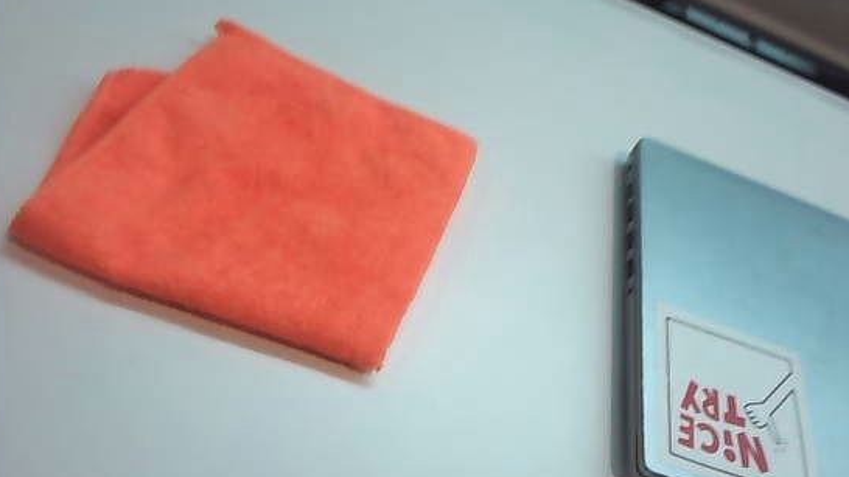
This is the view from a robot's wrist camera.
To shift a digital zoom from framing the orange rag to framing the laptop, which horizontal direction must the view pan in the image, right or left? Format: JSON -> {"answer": "right"}
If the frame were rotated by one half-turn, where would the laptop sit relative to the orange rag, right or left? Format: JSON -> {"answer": "left"}
